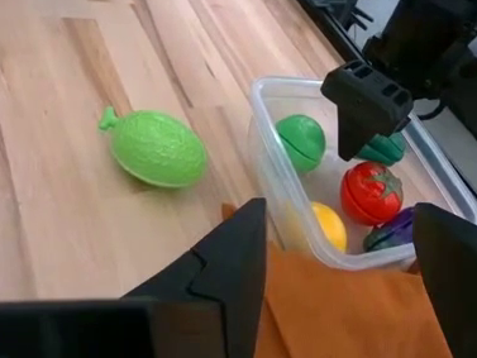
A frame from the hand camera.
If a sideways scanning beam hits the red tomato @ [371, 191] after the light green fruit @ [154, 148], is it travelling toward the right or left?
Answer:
right
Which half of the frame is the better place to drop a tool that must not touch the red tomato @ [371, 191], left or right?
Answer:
left
